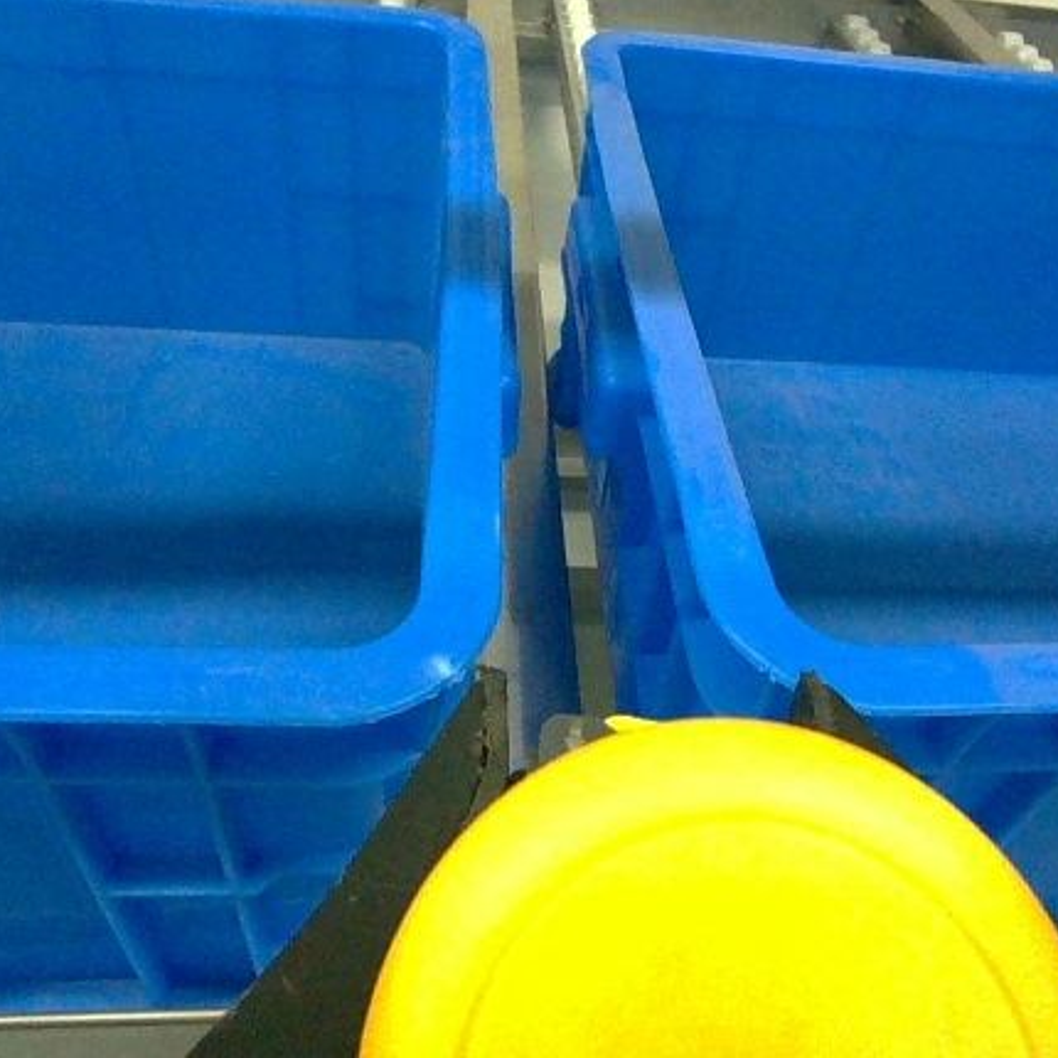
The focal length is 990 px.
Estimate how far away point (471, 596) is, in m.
0.185
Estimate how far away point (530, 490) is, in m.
0.425
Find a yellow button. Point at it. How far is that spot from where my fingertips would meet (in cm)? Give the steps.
Where the fingertips would meet: at (650, 717), depth ≈ 10.1 cm
Yellow button: at (739, 899), depth ≈ 6.8 cm
Forward = object depth - fingertip depth = 6.8 - 10.1 = -3.3 cm
Right of the fingertips ≈ 0.3 cm
Down from the fingertips ≈ 0.5 cm
Distance = √(forward² + right² + down²) = √((-3.3)² + 0.3² + 0.5²) = 3.4 cm
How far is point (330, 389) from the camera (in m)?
0.459
